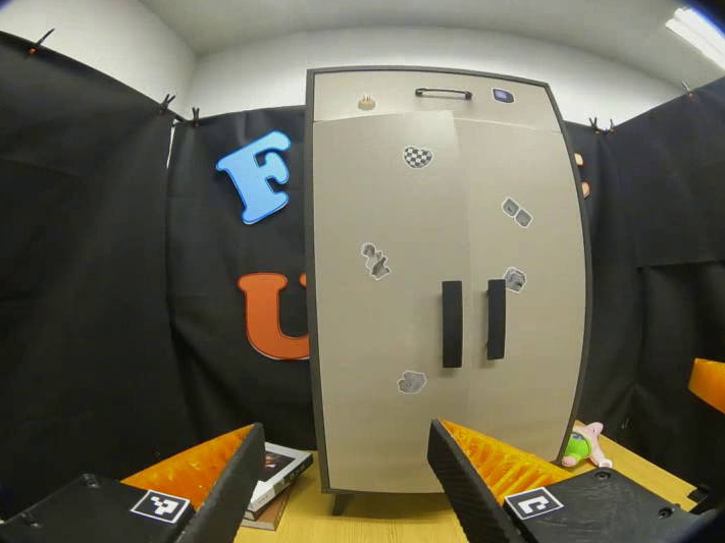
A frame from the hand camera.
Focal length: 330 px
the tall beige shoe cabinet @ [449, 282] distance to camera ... 46.9 centimetres
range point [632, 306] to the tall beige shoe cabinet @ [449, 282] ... 107.6 centimetres
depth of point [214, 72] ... 135.3 centimetres
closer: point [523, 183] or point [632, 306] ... point [523, 183]
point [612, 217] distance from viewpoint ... 97.4 centimetres
